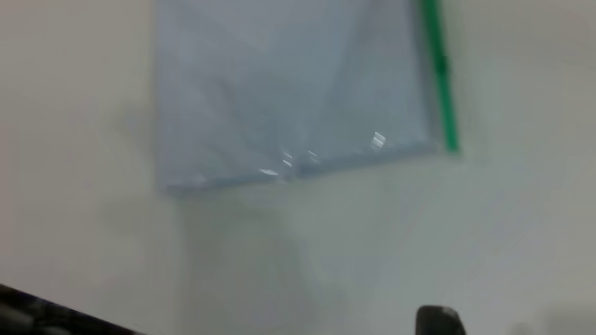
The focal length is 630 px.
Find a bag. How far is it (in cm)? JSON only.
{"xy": [291, 58], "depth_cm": 48.5}
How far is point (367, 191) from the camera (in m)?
0.449
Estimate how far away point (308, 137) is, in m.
0.469
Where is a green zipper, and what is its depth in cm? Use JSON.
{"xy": [432, 39], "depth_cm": 45.8}
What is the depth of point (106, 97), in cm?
52.7
